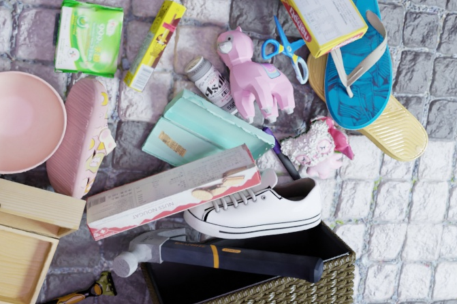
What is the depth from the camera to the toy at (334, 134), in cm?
111.2
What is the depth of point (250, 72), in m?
0.99
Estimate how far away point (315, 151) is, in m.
1.06
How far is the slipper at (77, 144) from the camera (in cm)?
96.0
